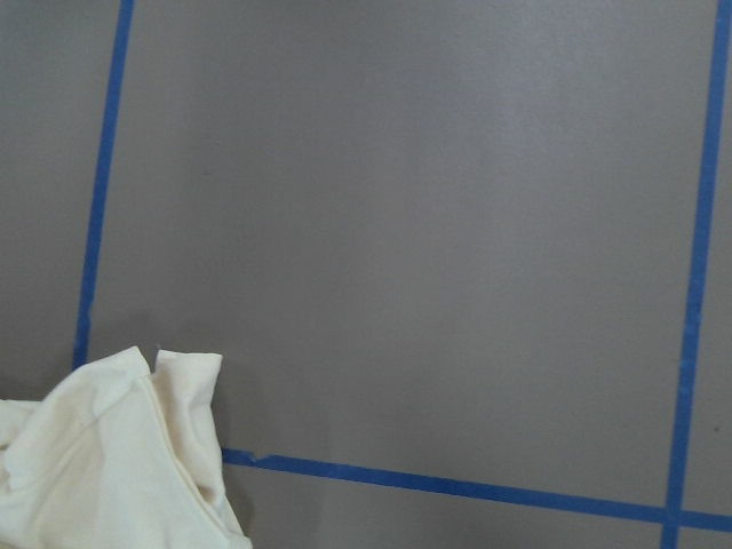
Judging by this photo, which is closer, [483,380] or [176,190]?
[483,380]

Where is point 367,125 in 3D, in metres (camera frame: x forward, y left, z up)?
(0.354, 0.000, 0.099)

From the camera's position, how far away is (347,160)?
0.354m

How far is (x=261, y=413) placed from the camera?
1.142 ft

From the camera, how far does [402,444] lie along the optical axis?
341 mm

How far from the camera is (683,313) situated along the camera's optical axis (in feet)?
1.089

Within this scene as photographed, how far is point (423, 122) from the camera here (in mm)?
352

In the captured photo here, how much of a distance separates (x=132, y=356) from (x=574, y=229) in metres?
0.288

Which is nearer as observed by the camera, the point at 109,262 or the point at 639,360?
the point at 639,360

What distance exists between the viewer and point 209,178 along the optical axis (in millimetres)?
360

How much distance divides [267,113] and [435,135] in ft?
0.377

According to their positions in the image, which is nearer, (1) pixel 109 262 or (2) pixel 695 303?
(2) pixel 695 303

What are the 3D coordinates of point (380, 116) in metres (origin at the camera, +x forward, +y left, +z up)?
(0.354, -0.009, 0.105)

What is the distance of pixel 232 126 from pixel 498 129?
17.8 cm

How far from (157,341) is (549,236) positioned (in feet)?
0.881

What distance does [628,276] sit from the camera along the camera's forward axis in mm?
336

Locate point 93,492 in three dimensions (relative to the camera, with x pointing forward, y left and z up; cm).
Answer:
(31.8, 16.5, -13.2)

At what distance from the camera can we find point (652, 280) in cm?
33.4

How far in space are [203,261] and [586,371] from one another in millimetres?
260

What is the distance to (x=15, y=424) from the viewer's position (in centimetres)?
33.9

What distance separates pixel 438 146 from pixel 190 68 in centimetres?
18.0
